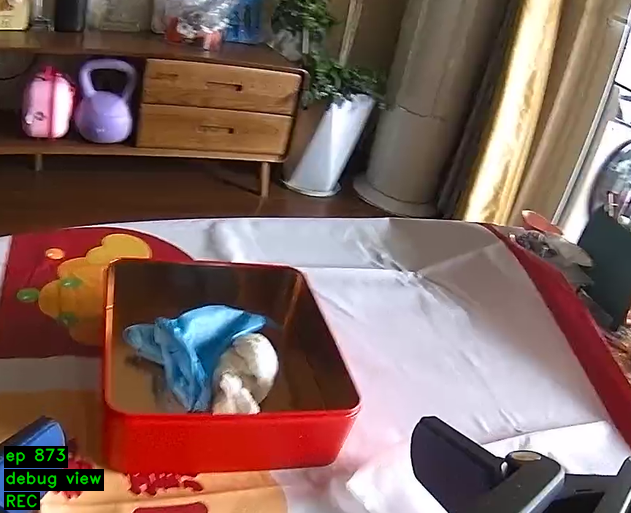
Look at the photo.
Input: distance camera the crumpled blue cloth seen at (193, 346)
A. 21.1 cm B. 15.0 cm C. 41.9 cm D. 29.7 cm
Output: C.
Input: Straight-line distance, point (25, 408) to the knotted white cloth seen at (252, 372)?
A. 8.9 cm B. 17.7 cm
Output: B.
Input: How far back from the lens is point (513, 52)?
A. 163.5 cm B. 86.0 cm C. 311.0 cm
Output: A.
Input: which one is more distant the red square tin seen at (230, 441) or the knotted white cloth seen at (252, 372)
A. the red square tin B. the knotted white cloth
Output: B.
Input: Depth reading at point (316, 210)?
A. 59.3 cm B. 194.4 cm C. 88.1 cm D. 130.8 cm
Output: B.
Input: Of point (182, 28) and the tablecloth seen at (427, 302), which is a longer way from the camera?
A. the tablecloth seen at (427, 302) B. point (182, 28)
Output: B.
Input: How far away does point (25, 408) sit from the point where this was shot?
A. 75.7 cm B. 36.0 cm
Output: B.
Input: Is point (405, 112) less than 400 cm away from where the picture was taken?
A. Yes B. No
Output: A.
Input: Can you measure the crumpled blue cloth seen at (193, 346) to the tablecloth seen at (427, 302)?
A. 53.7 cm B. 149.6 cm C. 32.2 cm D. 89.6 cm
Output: C.
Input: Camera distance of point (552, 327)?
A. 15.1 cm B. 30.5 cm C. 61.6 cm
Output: C.
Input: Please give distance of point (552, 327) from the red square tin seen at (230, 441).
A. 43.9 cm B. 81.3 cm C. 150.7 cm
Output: A.
